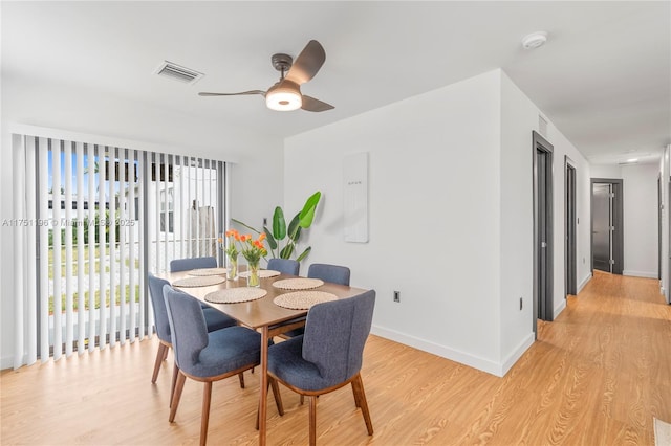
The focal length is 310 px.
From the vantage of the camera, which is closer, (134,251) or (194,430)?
(194,430)

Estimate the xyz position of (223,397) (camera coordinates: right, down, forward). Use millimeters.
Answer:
(-802, 1254, 2236)

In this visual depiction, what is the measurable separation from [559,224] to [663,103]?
159 centimetres

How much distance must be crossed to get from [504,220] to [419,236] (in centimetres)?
76

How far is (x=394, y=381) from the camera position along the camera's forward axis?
96.2 inches

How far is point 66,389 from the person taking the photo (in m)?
2.30

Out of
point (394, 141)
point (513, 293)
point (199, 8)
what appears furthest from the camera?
point (394, 141)

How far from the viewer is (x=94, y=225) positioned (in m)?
3.02

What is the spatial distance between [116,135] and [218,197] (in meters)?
1.24

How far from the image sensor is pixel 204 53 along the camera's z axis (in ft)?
7.49

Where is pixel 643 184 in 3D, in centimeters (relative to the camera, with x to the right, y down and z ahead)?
(630, -78, 638)

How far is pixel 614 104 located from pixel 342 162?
2.88 m

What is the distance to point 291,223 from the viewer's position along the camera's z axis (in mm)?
4238

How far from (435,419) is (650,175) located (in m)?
7.52

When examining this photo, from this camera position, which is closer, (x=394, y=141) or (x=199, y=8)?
(x=199, y=8)

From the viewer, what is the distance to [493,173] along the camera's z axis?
256 centimetres

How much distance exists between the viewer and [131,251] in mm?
3254

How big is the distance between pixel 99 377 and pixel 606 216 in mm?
8980

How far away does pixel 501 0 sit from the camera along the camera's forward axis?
171cm

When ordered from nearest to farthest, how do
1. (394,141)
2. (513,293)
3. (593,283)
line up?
(513,293)
(394,141)
(593,283)

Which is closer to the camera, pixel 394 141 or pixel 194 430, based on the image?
pixel 194 430

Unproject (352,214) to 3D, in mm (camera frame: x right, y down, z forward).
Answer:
(204, -105, 3672)

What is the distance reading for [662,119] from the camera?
11.8 ft
